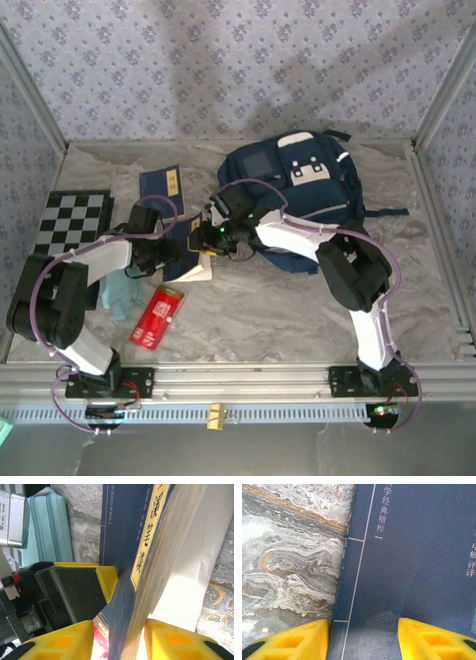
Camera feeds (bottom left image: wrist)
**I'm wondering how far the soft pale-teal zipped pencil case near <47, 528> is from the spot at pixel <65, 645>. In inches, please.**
7.8 in

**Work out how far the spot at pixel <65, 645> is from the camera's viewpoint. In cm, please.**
7.3 cm

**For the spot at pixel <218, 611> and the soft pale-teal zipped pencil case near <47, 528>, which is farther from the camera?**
the soft pale-teal zipped pencil case near <47, 528>

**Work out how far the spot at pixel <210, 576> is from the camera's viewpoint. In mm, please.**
112 mm

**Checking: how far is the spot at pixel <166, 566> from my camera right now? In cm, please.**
7.9 cm

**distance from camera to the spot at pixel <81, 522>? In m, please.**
0.217 m

